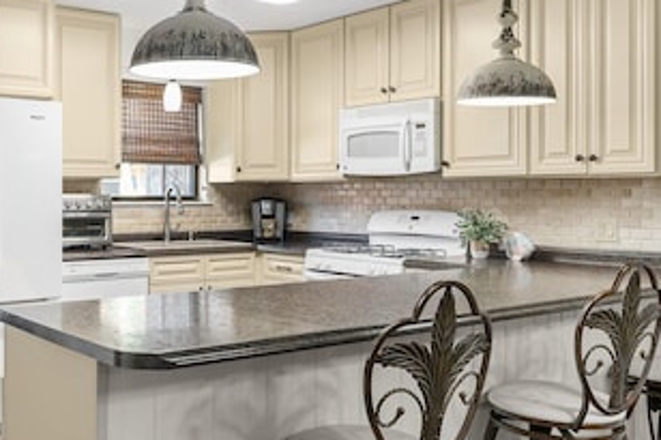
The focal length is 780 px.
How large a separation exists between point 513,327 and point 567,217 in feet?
5.47

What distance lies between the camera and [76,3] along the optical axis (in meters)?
4.44

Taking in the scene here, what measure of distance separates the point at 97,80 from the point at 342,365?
121 inches

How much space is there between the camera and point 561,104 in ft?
12.9

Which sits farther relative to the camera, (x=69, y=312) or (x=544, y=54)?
(x=544, y=54)

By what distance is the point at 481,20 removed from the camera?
14.0 ft

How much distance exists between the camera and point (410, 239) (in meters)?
5.03

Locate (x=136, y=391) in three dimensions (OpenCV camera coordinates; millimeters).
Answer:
(-463, 409, 1812)

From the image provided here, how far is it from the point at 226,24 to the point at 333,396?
1091mm

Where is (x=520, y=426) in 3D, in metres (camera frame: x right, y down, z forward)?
(0.56, 0.63, 2.52)

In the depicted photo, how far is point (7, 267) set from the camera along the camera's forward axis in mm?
3834

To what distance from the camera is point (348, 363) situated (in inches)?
90.4

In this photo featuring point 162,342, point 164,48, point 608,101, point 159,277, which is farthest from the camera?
point 159,277

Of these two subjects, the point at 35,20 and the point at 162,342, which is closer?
the point at 162,342

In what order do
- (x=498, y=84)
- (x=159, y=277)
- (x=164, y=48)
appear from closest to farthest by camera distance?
(x=164, y=48)
(x=498, y=84)
(x=159, y=277)

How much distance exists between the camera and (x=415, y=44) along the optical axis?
181 inches

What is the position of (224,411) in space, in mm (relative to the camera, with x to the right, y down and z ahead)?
(-277, 492, 1999)

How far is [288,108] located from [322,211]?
0.83 meters

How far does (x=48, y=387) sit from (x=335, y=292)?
1.05 m

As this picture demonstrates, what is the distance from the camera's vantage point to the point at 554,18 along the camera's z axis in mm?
3952

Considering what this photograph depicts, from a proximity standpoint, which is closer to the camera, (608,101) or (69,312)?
(69,312)

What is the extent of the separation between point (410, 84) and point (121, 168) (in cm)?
204

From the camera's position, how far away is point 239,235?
19.3 feet
